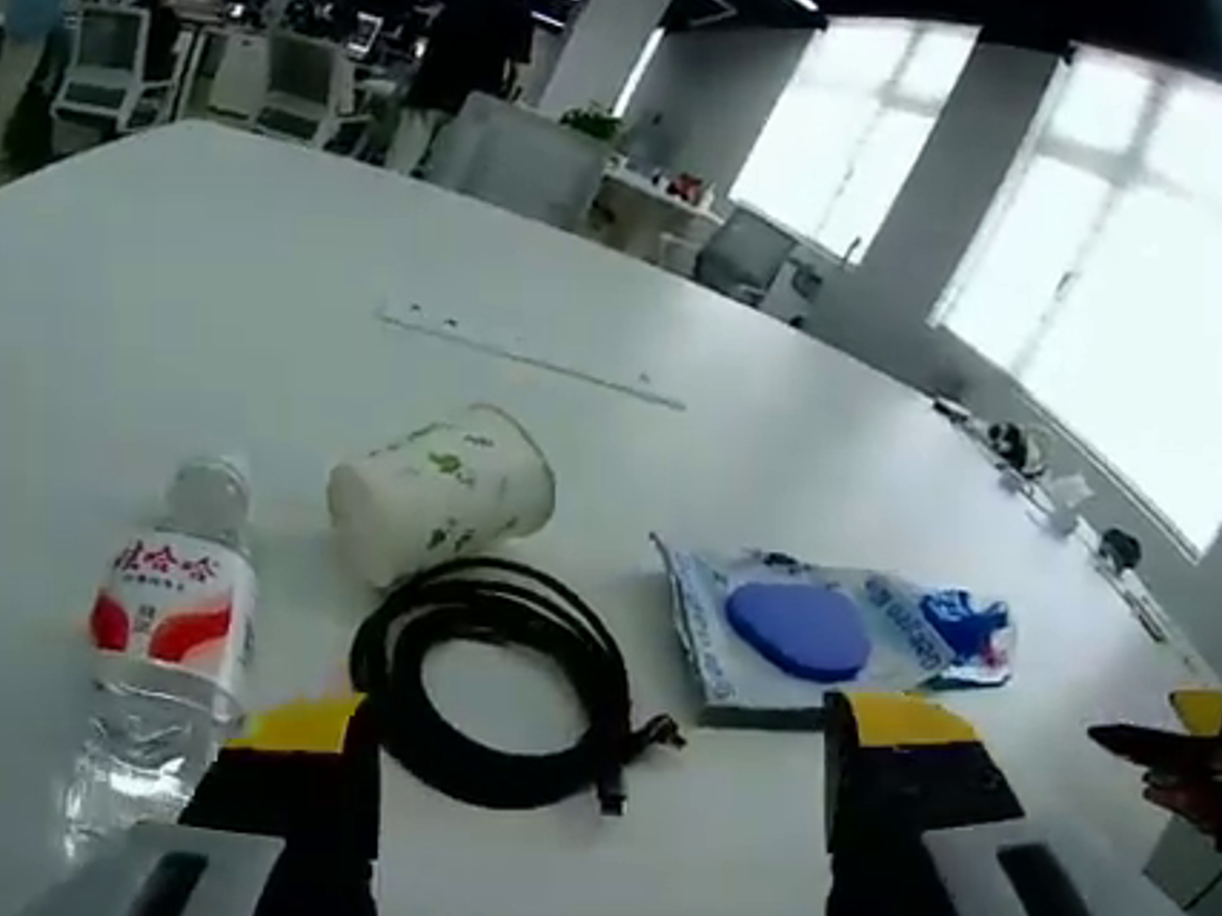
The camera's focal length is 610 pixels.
Does a push to the right in the image carry the blue disc toward or away from the paper cup? Away from
Within the frame, could more equal-width items be lined up side by side to the left of the blue disc than to its right? Yes
